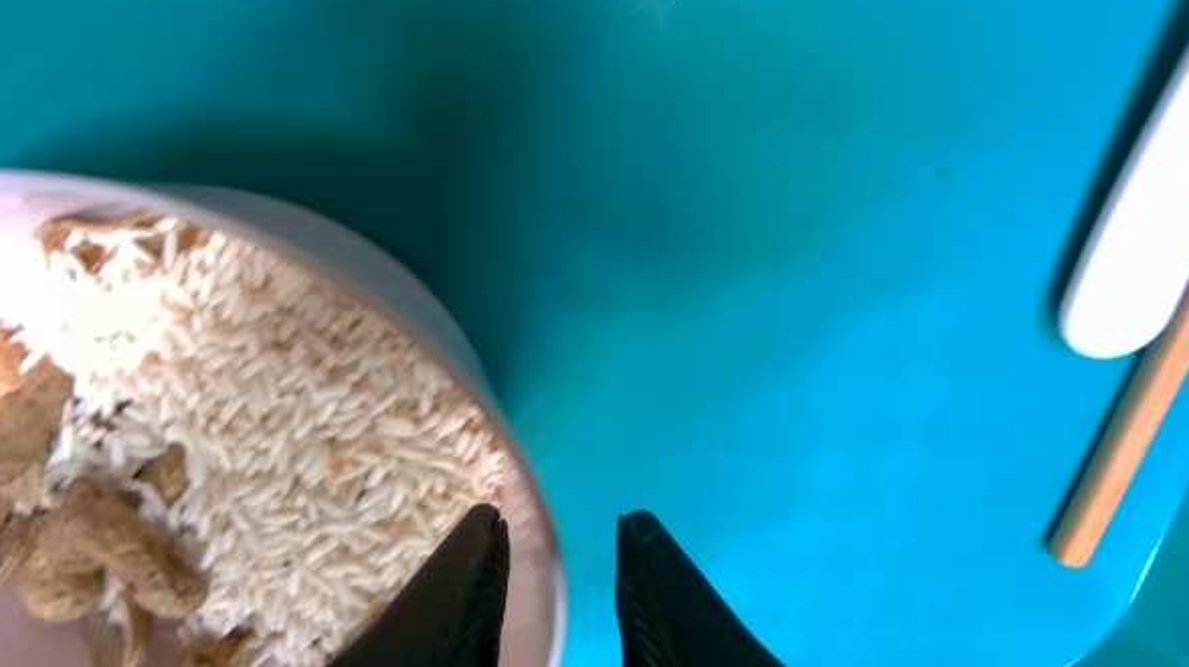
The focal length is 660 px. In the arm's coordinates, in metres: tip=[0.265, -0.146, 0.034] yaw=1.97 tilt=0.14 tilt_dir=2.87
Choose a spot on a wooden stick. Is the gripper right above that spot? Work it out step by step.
Wooden stick: at (1171, 354)
Going straight down, the gripper lands at: (542, 404)
Gap right in the image ≈ 0.129 m
Gap up in the image ≈ 0.010 m
Image right, in the arm's axes = (cos(yaw), sin(yaw)) = (cos(1.97), sin(1.97)) = (-0.389, 0.921)
Image up, in the arm's axes = (-sin(yaw), cos(yaw)) = (-0.921, -0.389)
Move = gap right · image right + gap up · image up = 0.129 · (-0.389, 0.921) + 0.010 · (-0.921, -0.389) = (-0.059, 0.115) m
New position = tip + move = (0.265, -0.146) + (-0.059, 0.115) = (0.206, -0.031) m
Length of the move = √((-0.059)² + 0.115²) = 0.129 m
Lined up (within 0.02 m)? 0.129 ≥ 0.02, so no
